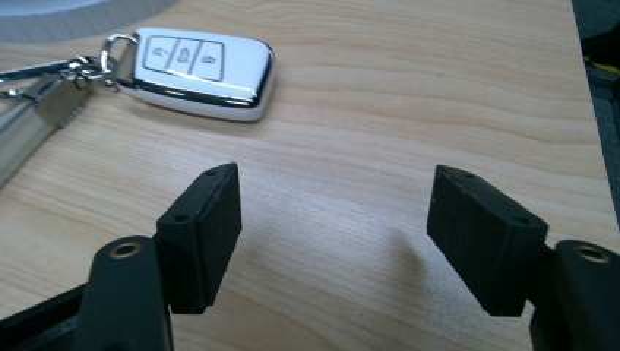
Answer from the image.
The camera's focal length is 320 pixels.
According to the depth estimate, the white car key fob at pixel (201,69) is 5 inches from the camera.
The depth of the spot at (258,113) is 5 inches.
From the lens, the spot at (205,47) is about 5 inches away.
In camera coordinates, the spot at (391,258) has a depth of 4 inches.
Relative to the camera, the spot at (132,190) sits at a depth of 5 inches.
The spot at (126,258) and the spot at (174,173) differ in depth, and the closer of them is the spot at (126,258).
